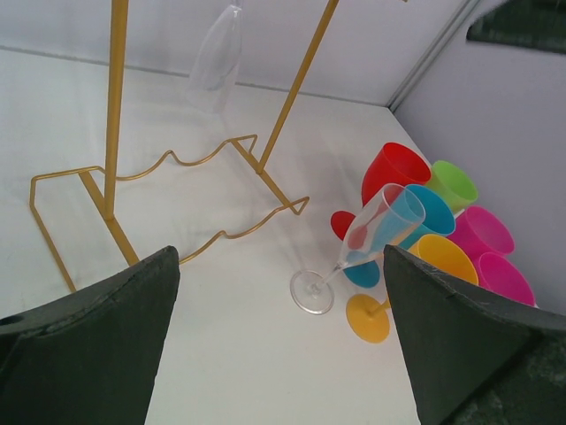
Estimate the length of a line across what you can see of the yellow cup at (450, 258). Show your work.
Physical size ~ 8.0 cm
Edges: (418, 240), (476, 273)
Size in pixels = sqrt((476 - 418)**2 + (273 - 240)**2) = 67 px
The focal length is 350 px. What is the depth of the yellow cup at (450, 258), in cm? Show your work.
Depth = focal length * physical size / size in pixels = 350 * 8.0 / 67 = 41.8 cm
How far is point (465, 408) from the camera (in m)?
0.084
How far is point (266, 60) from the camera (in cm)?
77.0
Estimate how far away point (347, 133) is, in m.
0.822
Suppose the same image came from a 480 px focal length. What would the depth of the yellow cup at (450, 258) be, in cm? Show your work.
Depth = focal length * physical size / size in pixels = 480 * 8.0 / 67 = 57.3 cm
